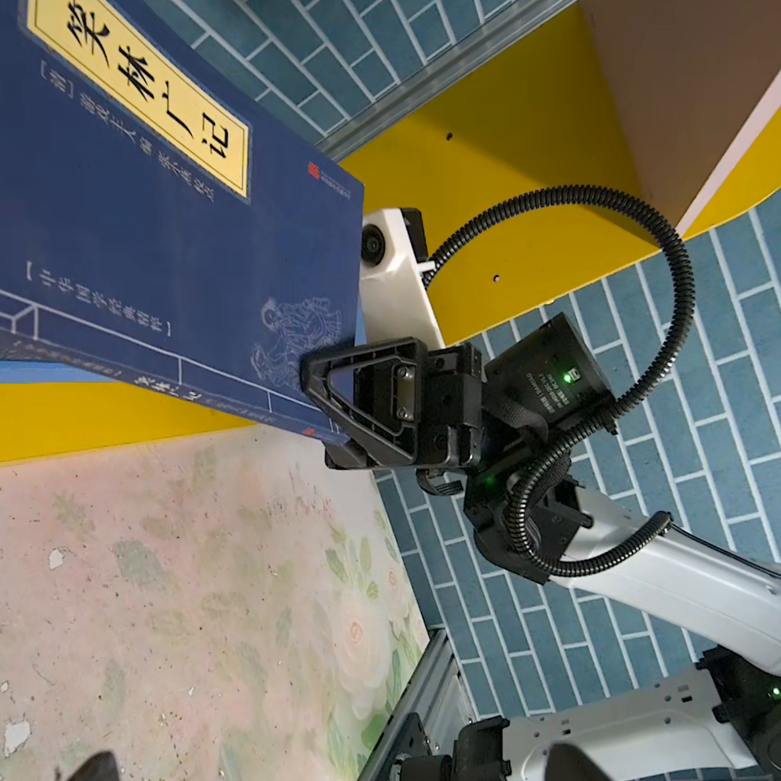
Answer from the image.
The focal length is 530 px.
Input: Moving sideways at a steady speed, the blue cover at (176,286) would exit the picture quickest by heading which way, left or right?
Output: Left.
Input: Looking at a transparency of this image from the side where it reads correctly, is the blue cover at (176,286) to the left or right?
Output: Left.
